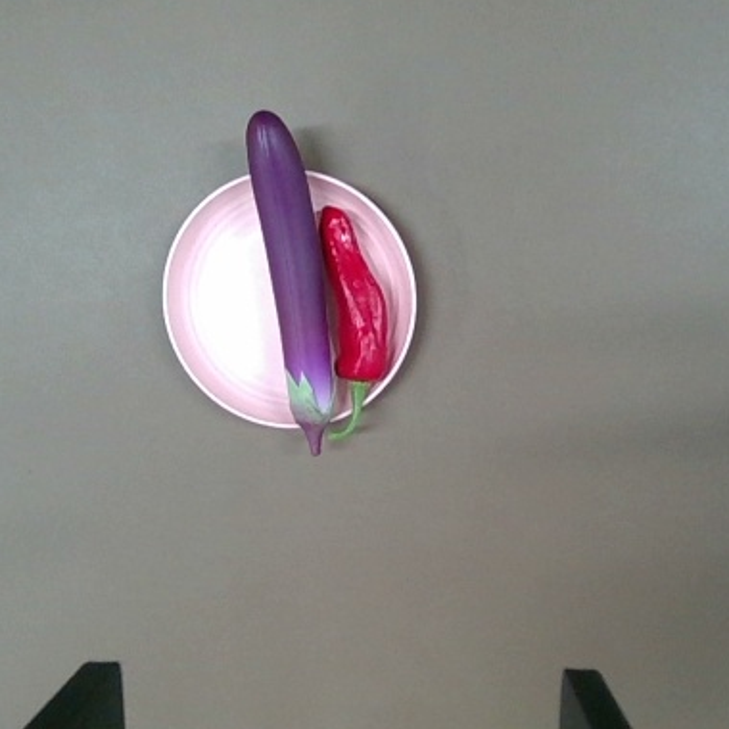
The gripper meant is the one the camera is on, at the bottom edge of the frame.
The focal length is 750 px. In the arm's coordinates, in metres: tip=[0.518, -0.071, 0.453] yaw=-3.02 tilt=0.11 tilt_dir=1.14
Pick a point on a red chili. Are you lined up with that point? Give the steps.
Red chili: pixel (355, 288)
Where the gripper would land: (410, 405)
Gap right in the picture ≈ -0.037 m
Gap up in the picture ≈ 0.096 m
Picture right, in the arm's axes = (cos(yaw), sin(yaw)) = (cos(-3.02), sin(-3.02)) = (-0.993, -0.121)
Picture up, in the arm's axes = (-sin(yaw), cos(yaw)) = (0.121, -0.993)
Move = gap right * picture right + gap up * picture up = -0.037 * (-0.993, -0.121) + 0.096 * (0.121, -0.993) = (0.048, -0.091) m
New position = tip + move = (0.518, -0.071) + (0.048, -0.091) = (0.566, -0.162) m
Length of the move = sqrt(0.048^2 + (-0.091)^2) = 0.103 m
Lined up (within 0.02 m)? 0.103 >= 0.02, so no
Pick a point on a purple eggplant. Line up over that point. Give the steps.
Purple eggplant: pixel (275, 164)
Where the gripper would land: (410, 405)
Gap right in the picture ≈ -0.088 m
Gap up in the picture ≈ 0.183 m
Picture right, in the arm's axes = (cos(yaw), sin(yaw)) = (cos(-3.02), sin(-3.02)) = (-0.993, -0.121)
Picture up, in the arm's axes = (-sin(yaw), cos(yaw)) = (0.121, -0.993)
Move = gap right * picture right + gap up * picture up = -0.088 * (-0.993, -0.121) + 0.183 * (0.121, -0.993) = (0.110, -0.171) m
New position = tip + move = (0.518, -0.071) + (0.110, -0.171) = (0.628, -0.242) m
Length of the move = sqrt(0.110^2 + (-0.171)^2) = 0.203 m
Lined up before moving (within 0.02 m)? 0.203 >= 0.02, so no
